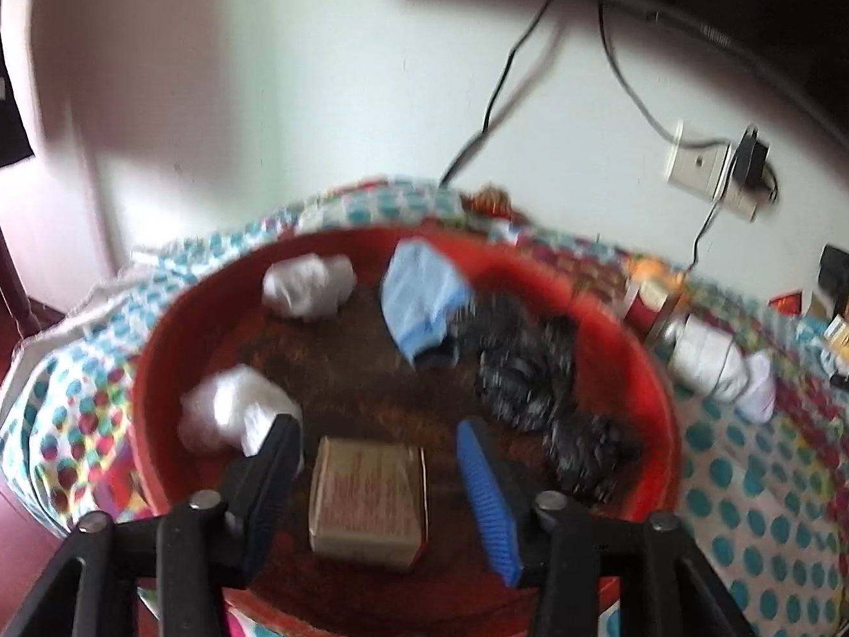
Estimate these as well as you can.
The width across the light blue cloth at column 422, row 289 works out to 2.5 in.
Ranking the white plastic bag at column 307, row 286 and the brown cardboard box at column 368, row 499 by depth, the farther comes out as the white plastic bag.
